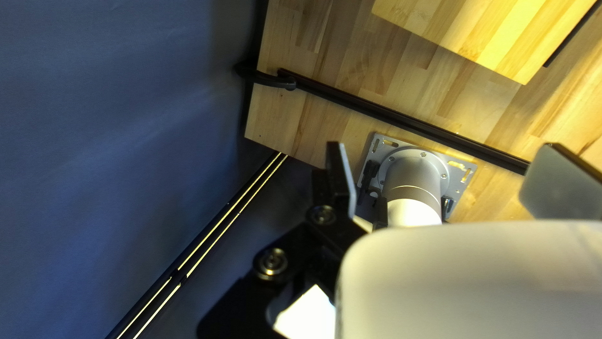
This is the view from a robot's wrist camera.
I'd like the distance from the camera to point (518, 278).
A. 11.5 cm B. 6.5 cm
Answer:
B. 6.5 cm
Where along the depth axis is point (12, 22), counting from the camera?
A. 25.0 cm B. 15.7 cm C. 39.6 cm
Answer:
A. 25.0 cm
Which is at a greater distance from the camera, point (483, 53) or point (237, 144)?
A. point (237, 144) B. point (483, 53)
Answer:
A. point (237, 144)
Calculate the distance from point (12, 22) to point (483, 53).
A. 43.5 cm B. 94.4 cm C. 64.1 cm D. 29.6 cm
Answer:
A. 43.5 cm
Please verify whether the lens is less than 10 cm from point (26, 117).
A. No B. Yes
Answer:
A. No
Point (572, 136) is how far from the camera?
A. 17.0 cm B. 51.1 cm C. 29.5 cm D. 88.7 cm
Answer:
B. 51.1 cm
